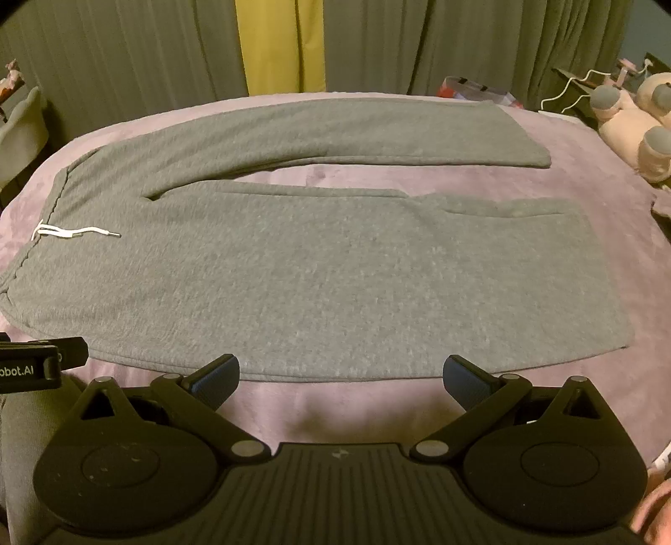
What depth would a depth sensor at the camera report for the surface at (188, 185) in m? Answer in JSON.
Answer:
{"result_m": 0.302}
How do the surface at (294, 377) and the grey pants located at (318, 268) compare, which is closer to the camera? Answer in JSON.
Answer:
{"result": "surface at (294, 377)"}
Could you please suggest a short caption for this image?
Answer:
Grey drawstring pants laid on pink fabric
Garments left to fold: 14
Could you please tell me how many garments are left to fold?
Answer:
14 garments
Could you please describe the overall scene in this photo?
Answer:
A pair of grey pants with a white drawstring is spread out on a soft pink surface, with black gripper parts in the foreground. Grey-green curtains with a yellow panel hang behind it. A plush toy and a white cable can be seen at the upper right.
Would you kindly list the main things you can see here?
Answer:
I can see grey pants, a pink cover, grey-green and yellow curtains, a plush toy, a white cable and black gripper parts.
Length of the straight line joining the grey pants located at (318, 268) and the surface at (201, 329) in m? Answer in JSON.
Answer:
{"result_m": 0.102}
